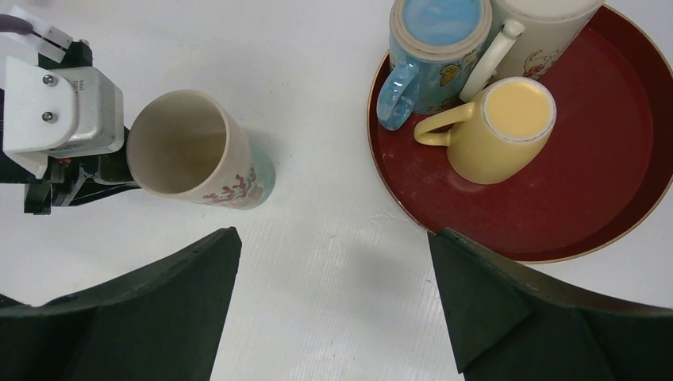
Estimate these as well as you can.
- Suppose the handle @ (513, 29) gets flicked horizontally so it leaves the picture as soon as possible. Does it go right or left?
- right
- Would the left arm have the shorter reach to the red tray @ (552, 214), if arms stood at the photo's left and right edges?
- no
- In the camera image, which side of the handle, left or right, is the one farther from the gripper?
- right
